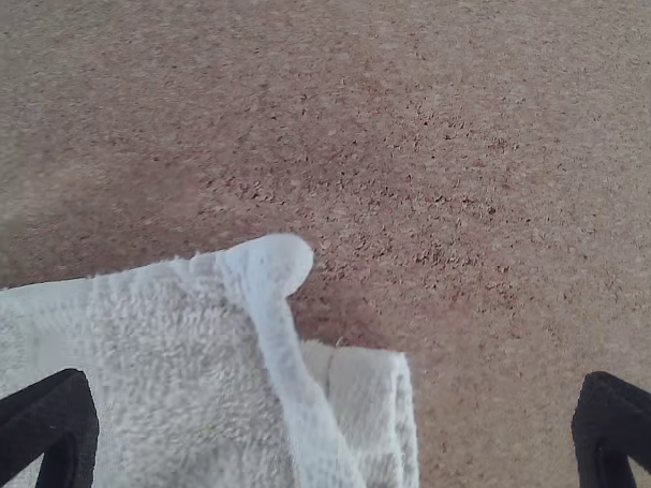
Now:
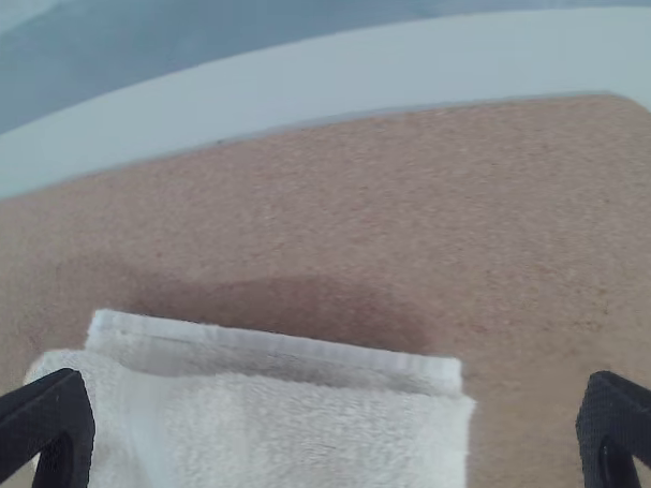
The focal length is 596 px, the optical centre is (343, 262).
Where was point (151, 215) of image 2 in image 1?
out of view
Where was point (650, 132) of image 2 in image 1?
out of view
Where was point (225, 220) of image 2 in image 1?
out of view
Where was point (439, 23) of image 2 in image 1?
out of view
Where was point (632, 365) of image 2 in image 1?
[541, 282]
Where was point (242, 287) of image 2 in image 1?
out of view
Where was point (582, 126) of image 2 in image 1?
out of view
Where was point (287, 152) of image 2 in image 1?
out of view
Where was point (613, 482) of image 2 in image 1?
on the gripper
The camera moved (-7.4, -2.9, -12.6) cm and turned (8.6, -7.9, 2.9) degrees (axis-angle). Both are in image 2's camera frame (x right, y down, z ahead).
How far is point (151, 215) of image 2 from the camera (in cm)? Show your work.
Same point in image 1: out of view, so can't triangulate
Depth by eye ≈ 31.2 cm
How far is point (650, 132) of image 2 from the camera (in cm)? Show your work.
Same point in image 1: out of view, so can't triangulate
Depth by eye ≈ 27.0 cm
